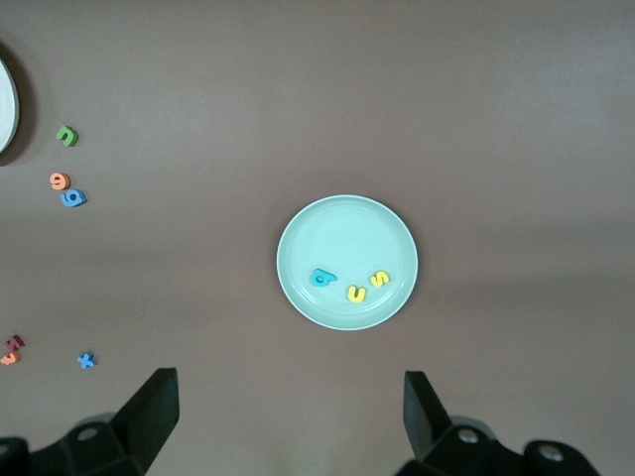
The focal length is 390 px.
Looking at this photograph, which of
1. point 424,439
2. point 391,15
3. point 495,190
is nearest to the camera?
point 424,439

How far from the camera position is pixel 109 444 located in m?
0.102

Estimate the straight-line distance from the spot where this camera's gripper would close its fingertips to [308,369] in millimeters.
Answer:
471

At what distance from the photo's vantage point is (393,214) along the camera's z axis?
0.522m

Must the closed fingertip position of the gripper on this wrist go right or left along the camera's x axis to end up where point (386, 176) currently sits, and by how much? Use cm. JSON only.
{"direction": "right", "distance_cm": 10.3}

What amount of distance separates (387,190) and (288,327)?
25.9 cm

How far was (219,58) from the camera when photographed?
0.522 meters

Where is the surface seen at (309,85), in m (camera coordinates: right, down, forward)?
(-0.014, -0.208, 0.517)

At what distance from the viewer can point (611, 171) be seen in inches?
19.53

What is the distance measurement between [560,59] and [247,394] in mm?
658

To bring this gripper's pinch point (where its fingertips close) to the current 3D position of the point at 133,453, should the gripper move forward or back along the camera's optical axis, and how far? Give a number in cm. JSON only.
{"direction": "back", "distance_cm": 4.9}

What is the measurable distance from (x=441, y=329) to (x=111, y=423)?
525 mm

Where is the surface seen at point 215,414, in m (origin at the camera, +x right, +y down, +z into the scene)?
(-0.177, 0.297, 0.650)

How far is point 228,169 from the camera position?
1.822 ft

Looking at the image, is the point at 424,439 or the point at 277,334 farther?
the point at 277,334

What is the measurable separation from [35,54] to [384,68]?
50.1cm

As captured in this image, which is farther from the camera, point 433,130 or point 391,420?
point 391,420

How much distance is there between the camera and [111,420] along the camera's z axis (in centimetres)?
11.3

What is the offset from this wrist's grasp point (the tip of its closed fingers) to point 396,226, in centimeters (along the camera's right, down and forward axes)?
(11.7, -7.8, 37.0)

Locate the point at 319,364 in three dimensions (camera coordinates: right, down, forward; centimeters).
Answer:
(0.0, 19.8, 60.7)

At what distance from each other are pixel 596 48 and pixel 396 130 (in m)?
0.258

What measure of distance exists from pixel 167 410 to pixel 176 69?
51.5cm

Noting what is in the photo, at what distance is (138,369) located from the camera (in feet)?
2.128

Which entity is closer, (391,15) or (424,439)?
(424,439)

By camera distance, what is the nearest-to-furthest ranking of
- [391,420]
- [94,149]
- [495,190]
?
[495,190] < [94,149] < [391,420]

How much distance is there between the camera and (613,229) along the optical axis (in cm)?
51.2

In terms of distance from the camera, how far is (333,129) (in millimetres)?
526
